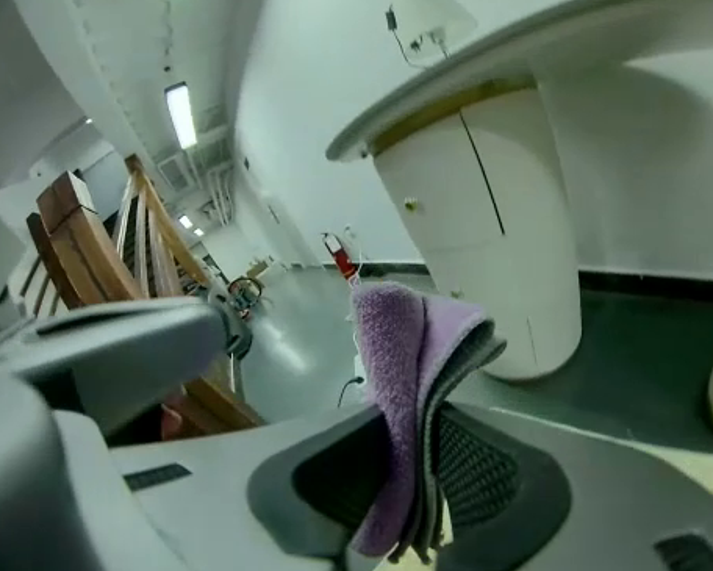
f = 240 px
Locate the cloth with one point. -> (x=404, y=393)
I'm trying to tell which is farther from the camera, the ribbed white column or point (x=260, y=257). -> Not in this picture
